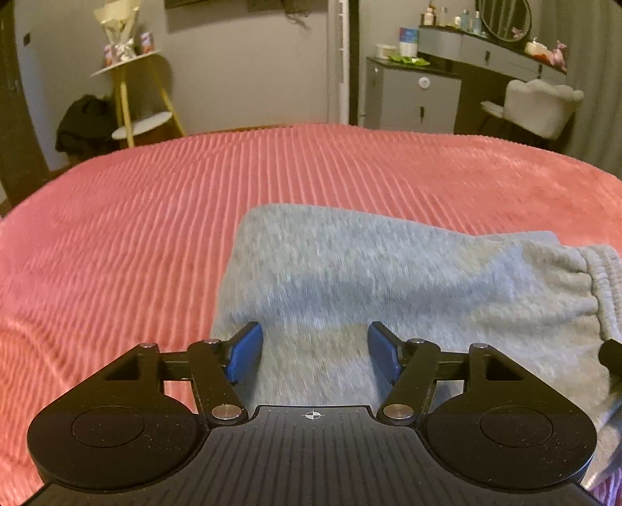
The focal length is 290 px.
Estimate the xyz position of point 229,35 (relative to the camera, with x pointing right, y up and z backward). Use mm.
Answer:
(-489, 1321, -1279)

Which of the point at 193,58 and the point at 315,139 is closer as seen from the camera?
the point at 315,139

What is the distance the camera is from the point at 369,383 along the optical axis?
121mm

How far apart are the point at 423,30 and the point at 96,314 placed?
1.745 metres

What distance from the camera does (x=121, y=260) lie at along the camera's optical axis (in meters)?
0.250

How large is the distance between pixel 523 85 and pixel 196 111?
1.850m

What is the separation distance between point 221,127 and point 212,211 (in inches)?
66.12

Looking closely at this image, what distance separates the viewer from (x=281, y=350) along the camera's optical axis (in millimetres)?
128

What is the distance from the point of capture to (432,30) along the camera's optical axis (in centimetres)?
103.8

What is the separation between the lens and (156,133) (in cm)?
146.6

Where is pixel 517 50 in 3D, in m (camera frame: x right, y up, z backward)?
(1.088, 1.119, -0.948)

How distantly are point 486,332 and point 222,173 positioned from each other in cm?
33.9

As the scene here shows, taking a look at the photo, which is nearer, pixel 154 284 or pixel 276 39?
pixel 154 284

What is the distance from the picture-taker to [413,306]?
0.141 metres

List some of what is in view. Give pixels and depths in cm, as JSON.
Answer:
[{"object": "grey pants", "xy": [381, 280], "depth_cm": 14.3}, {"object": "pink ribbed bedspread", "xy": [156, 234], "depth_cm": 27.6}, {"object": "grey cabinet", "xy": [412, 93], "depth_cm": 114.5}, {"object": "white chair", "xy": [540, 105], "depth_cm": 89.4}, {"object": "yellow-legged side table", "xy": [126, 104], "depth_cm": 110.0}]

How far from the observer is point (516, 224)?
0.274 m

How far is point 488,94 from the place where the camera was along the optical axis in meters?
1.131

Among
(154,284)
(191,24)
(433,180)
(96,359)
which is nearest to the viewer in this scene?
(96,359)
